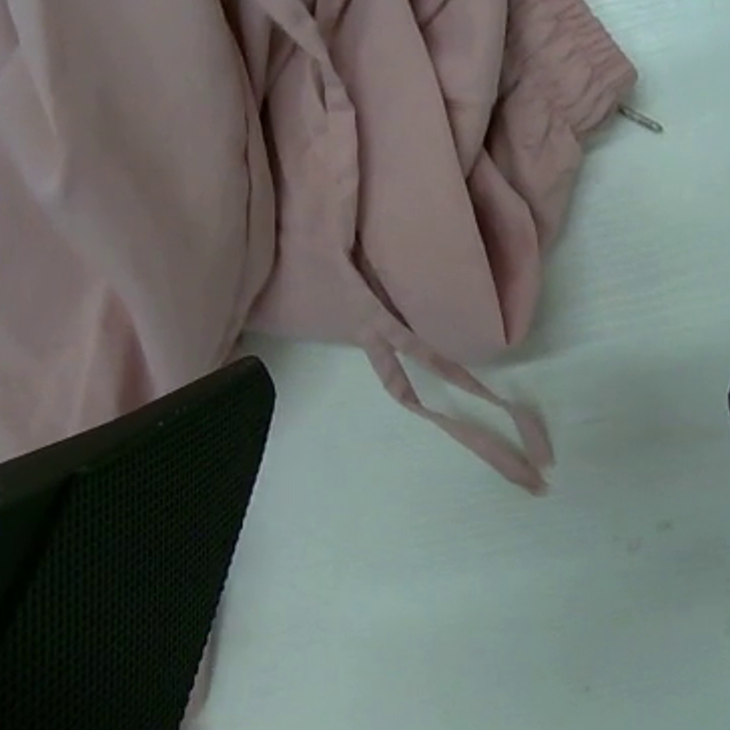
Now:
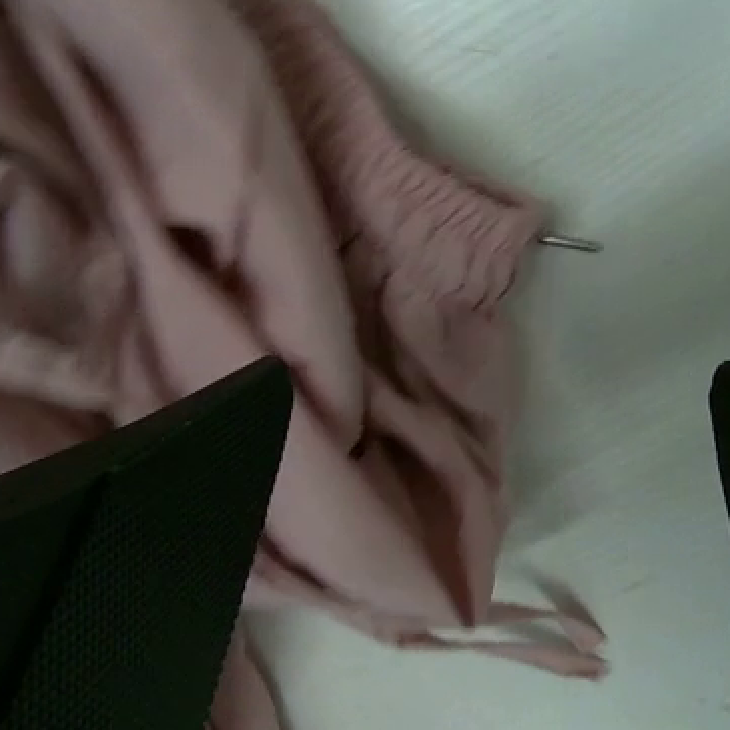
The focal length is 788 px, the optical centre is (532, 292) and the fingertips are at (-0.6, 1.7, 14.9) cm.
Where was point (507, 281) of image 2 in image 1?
[600, 117]
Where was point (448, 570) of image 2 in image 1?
[502, 305]
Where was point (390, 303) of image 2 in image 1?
[512, 104]
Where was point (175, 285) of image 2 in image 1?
[393, 11]
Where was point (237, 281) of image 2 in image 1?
[427, 33]
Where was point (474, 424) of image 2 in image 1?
[537, 220]
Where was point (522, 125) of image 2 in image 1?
[635, 28]
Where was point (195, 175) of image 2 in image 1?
out of view
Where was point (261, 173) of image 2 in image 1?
out of view
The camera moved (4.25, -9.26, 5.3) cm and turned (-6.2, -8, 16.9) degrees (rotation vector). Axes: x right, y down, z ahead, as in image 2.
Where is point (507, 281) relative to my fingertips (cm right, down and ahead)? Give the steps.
In image 1: (600, 117)
Lens distortion: small
Without the rotation = (600, 117) rotated by (6.2, 8, -16.9) degrees = (645, -8)
Parallax in y = -8 - 281 = -289 px
Pixels from centre = -8 - 292 = -300 px
Depth = (focal length * move down - pixels from centre * move ahead) / parallax = (788 * (-9.26) - (-300) * 5.3) / (-289) = (-7296.88 - (-1590)) / (-289) = -5706.88 / (-289) = 19.7 cm
Right of the camera = (x - centre x) * depth / focal length = (507 - 532) * 19.7 / 788 = -0.6 cm
Down from the camera = (y - centre y) * depth / focal length = (281 - 292) * 19.7 / 788 = -0.3 cm
From the fingertips = (right, down, depth) - fingertips = (-0.6, -0.3, 19.7) - (-0.6, 1.7, 14.9) = (0.0, -2.0, 4.8) cm
If I closed now, would that point be between the fingertips? no
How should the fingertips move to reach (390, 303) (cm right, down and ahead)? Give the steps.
In image 1: (512, 104)
Lens distortion: small
Without the rotation = (512, 104) rotated by (6.2, 8, -16.9) degrees = (553, 10)
Parallax in y = 10 - 303 = -293 px
Pixels from centre = 10 - 292 = -282 px
Depth = (focal length * move down - pixels from centre * move ahead) / parallax = (788 * (-9.26) - (-282) * 5.3) / (-293) = (-7296.88 - (-1494.6)) / (-293) = -5802.28 / (-293) = 19.8 cm
Right of the camera = (x - centre x) * depth / focal length = (390 - 532) * 19.8 / 788 = -3.6 cm
Down from the camera = (y - centre y) * depth / focal length = (303 - 292) * 19.8 / 788 = 0.3 cm
From the fingertips = (right, down, depth) - fingertips = (-3.6, 0.3, 19.8) - (-0.6, 1.7, 14.9) = (-3.0, -1.4, 4.9) cm
If I closed now, would that point be between the fingertips? no
